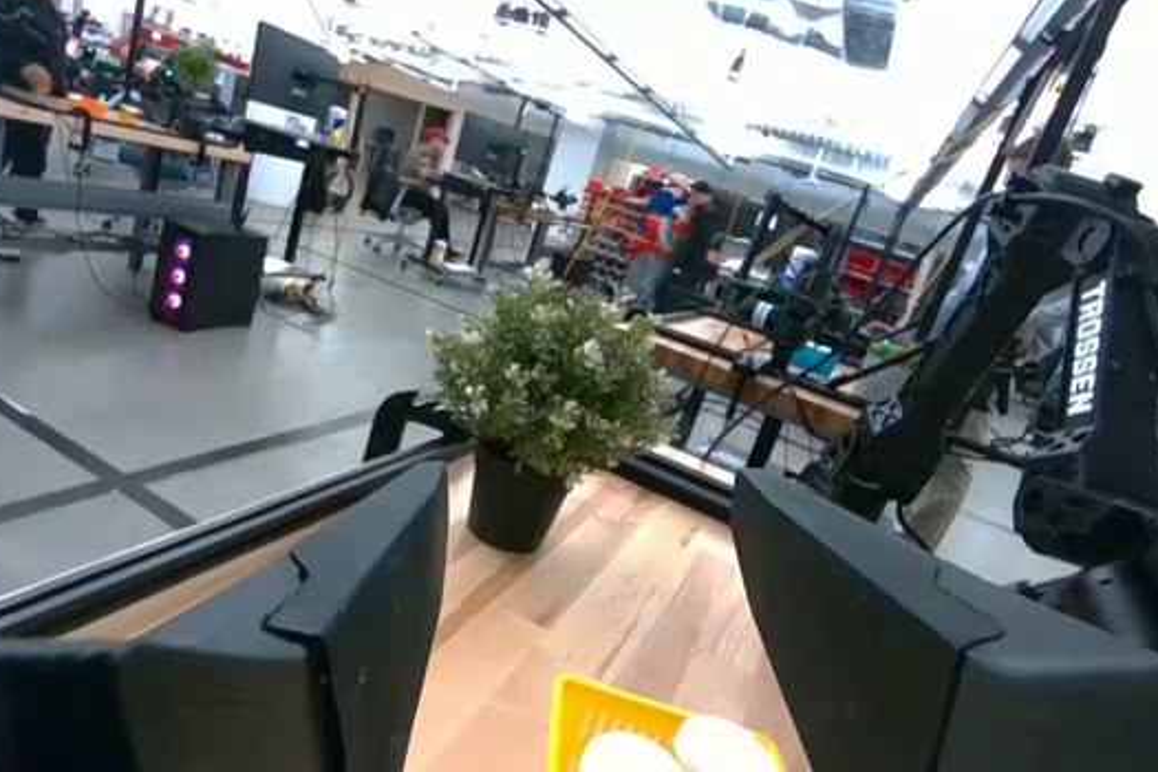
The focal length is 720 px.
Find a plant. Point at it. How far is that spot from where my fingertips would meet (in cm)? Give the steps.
Where the fingertips would meet: at (602, 506), depth ≈ 11.0 cm
Plant: at (548, 382), depth ≈ 50.1 cm
Forward = object depth − fingertip depth = 50.1 − 11.0 = 39.1 cm
Right of the fingertips ≈ -0.2 cm
Down from the fingertips ≈ -1.8 cm
Distance = √(forward² + right² + down²) = √(39.1² + (-0.2)² + (-1.8)²) = 39.1 cm
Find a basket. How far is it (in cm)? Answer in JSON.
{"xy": [598, 709], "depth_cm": 33.9}
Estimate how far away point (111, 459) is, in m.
2.074
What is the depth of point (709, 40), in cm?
464.1
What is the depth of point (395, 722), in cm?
8.2
